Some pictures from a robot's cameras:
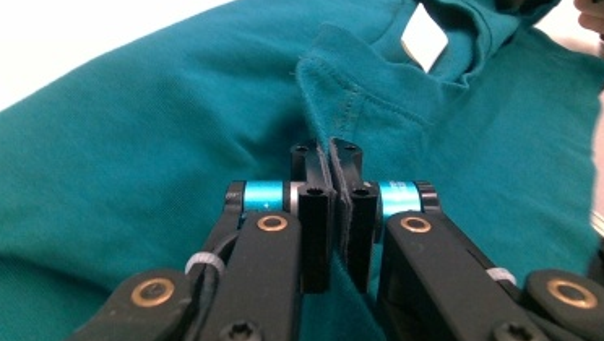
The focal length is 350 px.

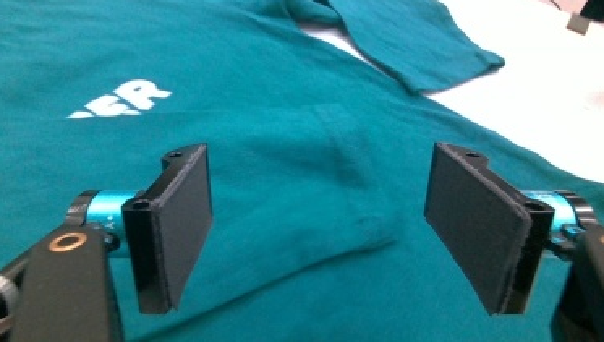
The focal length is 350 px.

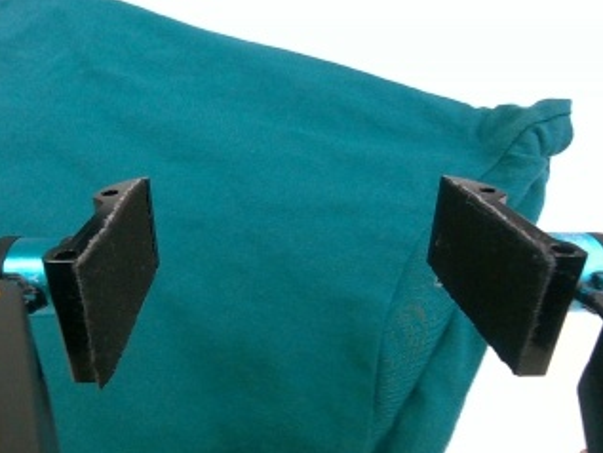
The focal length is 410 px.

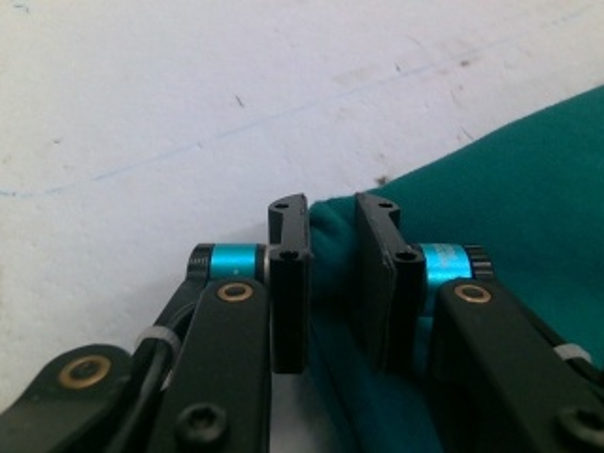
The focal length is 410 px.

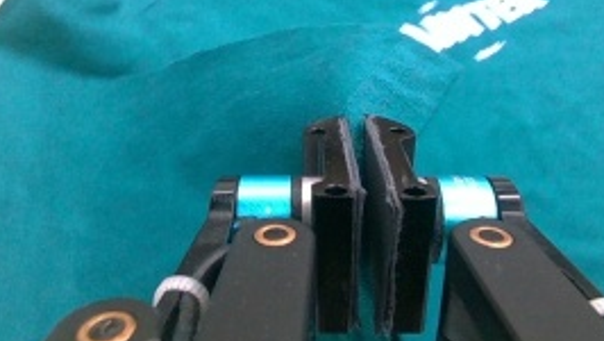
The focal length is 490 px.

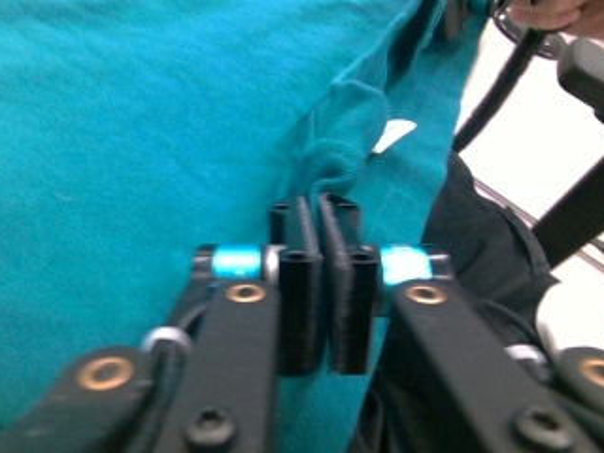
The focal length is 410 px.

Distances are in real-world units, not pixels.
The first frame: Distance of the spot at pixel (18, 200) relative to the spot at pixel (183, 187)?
approximately 4.4 centimeters
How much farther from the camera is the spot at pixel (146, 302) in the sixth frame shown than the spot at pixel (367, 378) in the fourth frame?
2.9 centimeters
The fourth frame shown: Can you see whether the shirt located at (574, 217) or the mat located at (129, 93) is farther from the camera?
the mat
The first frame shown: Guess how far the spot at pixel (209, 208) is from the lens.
approximately 11.7 centimeters
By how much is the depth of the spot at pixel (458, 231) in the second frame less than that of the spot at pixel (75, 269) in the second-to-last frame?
8.5 centimeters
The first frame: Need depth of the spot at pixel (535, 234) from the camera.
approximately 17.5 centimeters
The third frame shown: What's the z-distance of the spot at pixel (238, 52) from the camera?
approximately 22.8 centimeters
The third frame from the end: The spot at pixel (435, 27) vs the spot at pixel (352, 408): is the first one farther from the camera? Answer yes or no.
yes
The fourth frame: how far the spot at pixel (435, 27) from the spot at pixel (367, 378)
approximately 15.8 centimeters
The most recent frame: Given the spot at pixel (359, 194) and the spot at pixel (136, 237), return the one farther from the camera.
the spot at pixel (359, 194)
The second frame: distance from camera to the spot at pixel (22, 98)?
approximately 18.5 centimeters
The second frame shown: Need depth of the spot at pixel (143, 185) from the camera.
approximately 16.7 centimeters
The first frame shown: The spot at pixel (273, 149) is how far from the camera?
approximately 14.1 centimeters
